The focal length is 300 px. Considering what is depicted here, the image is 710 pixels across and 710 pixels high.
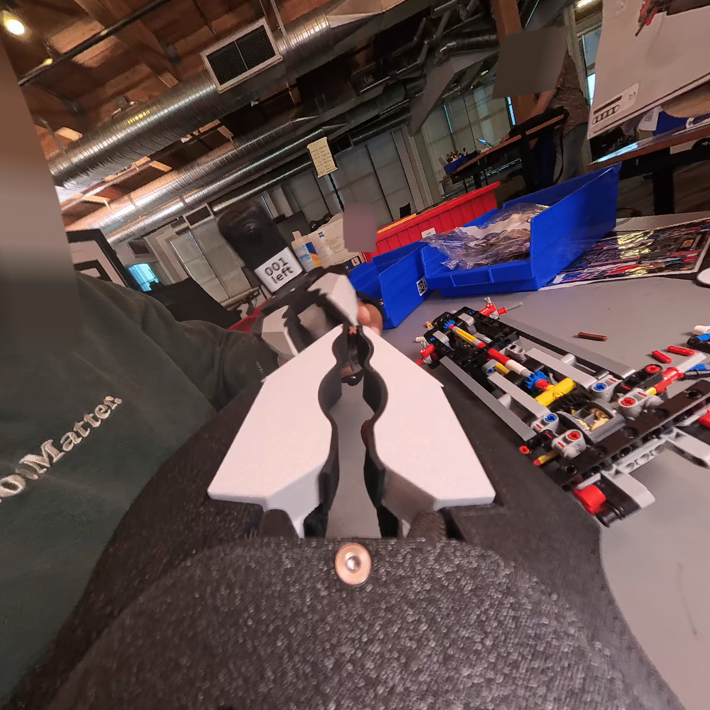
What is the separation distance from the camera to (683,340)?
0.239m

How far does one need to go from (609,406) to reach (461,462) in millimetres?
144

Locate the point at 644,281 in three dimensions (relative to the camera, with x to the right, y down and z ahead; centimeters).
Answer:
(32.9, -8.3, 33.9)

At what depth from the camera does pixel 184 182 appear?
4.731 meters

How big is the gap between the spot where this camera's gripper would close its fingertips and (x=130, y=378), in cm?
29.0

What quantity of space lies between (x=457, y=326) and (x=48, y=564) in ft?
1.152

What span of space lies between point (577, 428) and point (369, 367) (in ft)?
0.436

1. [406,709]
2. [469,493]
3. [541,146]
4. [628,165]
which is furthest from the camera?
[541,146]

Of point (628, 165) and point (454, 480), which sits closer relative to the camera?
point (454, 480)

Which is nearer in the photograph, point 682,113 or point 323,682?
point 323,682

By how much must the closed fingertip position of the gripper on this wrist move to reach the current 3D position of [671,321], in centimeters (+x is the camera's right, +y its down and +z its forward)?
(28.1, -1.6, 11.2)

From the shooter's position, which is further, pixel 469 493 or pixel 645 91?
pixel 645 91

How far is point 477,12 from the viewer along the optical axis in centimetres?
404.3

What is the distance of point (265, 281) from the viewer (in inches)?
11.65

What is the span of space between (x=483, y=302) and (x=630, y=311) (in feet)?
0.656

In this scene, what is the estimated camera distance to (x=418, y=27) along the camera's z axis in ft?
13.656

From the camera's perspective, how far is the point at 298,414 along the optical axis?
0.274 feet

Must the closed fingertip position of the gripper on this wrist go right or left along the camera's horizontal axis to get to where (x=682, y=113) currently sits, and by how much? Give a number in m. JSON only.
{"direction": "right", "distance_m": 0.329}

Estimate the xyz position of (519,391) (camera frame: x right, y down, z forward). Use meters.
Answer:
(0.110, 0.024, 0.199)

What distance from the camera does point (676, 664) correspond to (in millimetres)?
107

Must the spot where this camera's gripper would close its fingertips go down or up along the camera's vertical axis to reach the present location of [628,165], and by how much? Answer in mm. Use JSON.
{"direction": "up", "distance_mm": 1055}

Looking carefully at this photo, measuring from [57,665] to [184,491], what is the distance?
2.7cm

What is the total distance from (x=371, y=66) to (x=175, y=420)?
6.131 metres

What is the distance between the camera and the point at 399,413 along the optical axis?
3.32 inches

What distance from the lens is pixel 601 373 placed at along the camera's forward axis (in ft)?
0.578

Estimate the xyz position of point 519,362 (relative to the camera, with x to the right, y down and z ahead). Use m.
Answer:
(0.133, 0.006, 0.242)

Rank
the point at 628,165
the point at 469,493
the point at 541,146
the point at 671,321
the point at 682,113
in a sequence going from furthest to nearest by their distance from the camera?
the point at 541,146, the point at 628,165, the point at 682,113, the point at 671,321, the point at 469,493
